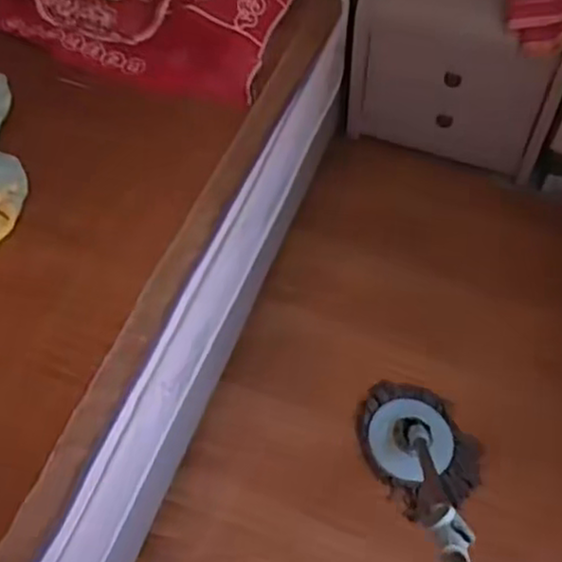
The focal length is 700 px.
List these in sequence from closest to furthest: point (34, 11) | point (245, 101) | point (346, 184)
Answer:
point (245, 101)
point (34, 11)
point (346, 184)

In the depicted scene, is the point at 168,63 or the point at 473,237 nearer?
the point at 168,63

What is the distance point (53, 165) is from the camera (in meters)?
1.12

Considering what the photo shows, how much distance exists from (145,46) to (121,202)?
13.95 inches

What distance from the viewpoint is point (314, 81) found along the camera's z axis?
1.32m

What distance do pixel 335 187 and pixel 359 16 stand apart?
14.20 inches

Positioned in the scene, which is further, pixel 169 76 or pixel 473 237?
pixel 473 237

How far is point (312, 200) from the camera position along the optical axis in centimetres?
150.7

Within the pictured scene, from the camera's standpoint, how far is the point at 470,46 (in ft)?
4.66

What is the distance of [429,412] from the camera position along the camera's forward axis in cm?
130.8

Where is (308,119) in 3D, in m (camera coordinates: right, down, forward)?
(0.053, -0.311, 1.340)

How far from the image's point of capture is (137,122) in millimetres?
1172

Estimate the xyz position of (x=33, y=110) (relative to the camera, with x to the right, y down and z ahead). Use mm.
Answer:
(-417, -288, 1188)

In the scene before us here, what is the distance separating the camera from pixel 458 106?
1.50m

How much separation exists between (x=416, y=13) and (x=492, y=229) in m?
0.51

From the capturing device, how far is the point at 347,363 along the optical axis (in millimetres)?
1565

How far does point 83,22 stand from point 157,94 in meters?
0.25

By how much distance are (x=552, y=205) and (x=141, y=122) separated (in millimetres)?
943

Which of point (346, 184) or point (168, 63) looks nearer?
point (168, 63)

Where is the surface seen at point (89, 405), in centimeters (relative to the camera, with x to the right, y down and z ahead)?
(-23.5, 15.2, 89.1)

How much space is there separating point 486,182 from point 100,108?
2.890 ft

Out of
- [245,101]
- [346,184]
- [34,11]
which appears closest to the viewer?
[245,101]

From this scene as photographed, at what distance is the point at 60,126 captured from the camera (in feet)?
3.82
